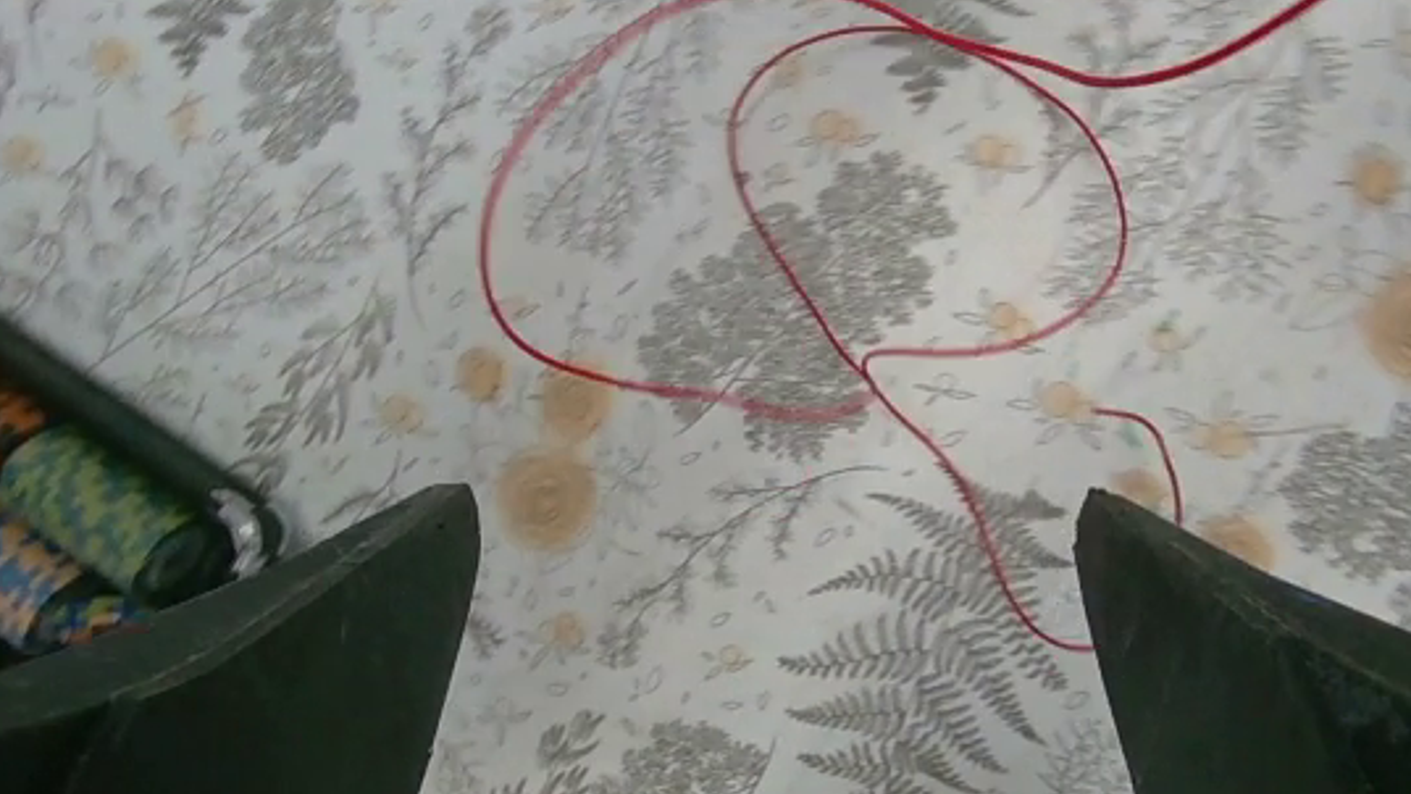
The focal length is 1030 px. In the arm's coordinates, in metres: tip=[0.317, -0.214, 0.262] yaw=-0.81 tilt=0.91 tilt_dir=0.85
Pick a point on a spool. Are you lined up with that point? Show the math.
Spool: at (67, 487)
Going straight down, the gripper lands at: (860, 458)
Error right in the image ≈ -0.293 m
Error up in the image ≈ -0.012 m
Image right, in the arm's axes = (cos(yaw), sin(yaw)) = (cos(-0.81), sin(-0.81)) = (0.689, -0.724)
Image up, in the arm's axes = (-sin(yaw), cos(yaw)) = (0.724, 0.689)
Move = error right × image right + error up × image up = -0.293 × (0.689, -0.724) + (-0.012) × (0.724, 0.689) = (-0.211, 0.204) m
New position = tip + move = (0.317, -0.214) + (-0.211, 0.204) = (0.106, -0.010) m
Distance to move = √((-0.211)² + 0.204²) = 0.293 m
Lined up (within 0.02 m)? 0.293 ≥ 0.02, so no
